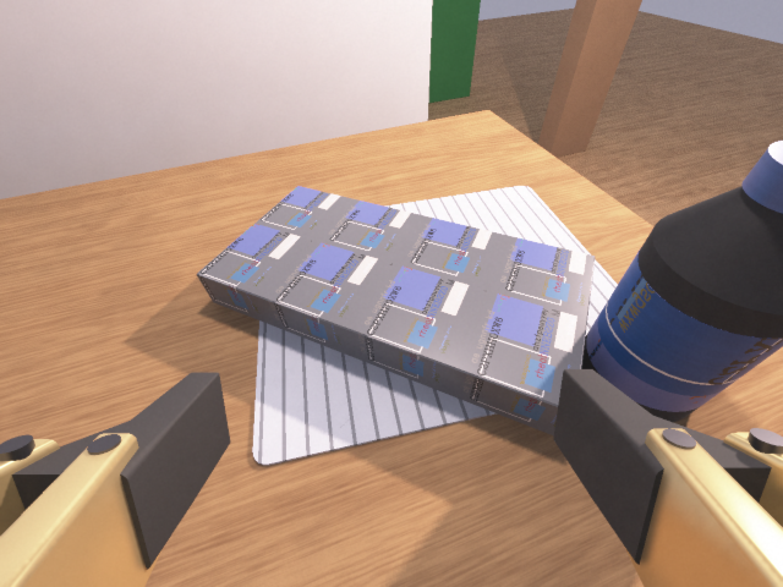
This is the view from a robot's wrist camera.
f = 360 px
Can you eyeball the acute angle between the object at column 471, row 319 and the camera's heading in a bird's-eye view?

63°.

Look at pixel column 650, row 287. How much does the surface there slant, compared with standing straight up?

1°.

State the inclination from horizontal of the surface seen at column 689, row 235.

55°.

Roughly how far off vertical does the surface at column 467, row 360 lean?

90°.

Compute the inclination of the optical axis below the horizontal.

48°.

